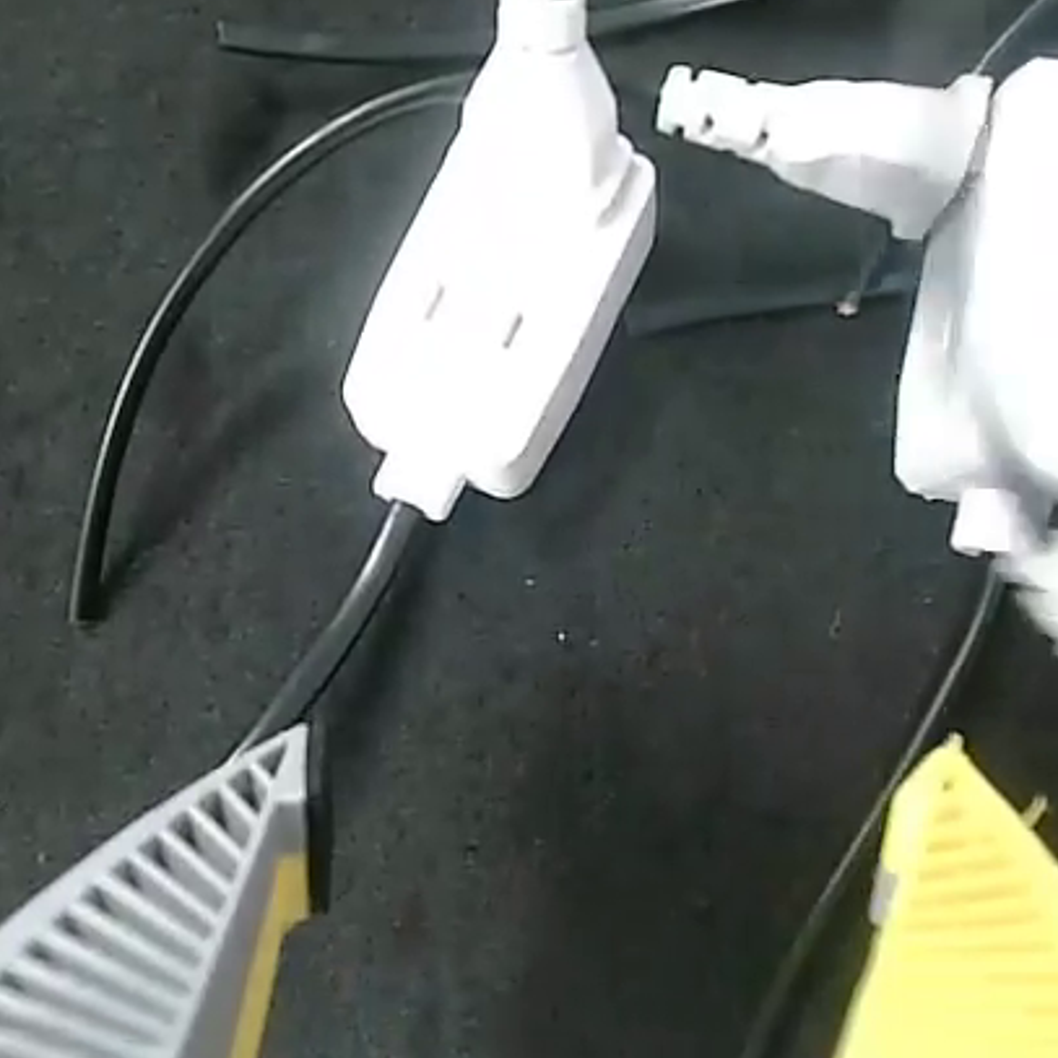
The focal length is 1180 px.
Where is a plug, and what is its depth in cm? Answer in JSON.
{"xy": [521, 256], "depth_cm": 16.1}
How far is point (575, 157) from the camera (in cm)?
15.6
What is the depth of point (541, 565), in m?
0.17
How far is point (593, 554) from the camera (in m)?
0.17
